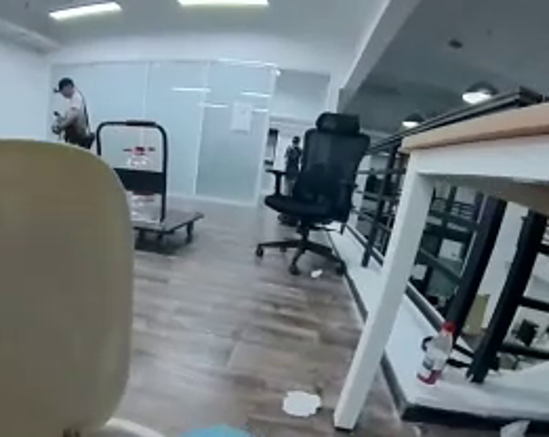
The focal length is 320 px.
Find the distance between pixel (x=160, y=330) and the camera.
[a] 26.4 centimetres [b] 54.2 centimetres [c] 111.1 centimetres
c
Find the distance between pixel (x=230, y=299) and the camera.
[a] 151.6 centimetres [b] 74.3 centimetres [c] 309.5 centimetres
a
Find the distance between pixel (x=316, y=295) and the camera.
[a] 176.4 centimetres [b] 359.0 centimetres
a
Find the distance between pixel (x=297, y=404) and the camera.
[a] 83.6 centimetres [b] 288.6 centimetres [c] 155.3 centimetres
a
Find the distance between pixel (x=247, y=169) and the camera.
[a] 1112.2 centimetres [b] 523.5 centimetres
b
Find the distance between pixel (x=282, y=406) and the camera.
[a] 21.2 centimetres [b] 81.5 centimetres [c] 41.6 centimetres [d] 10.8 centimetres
b
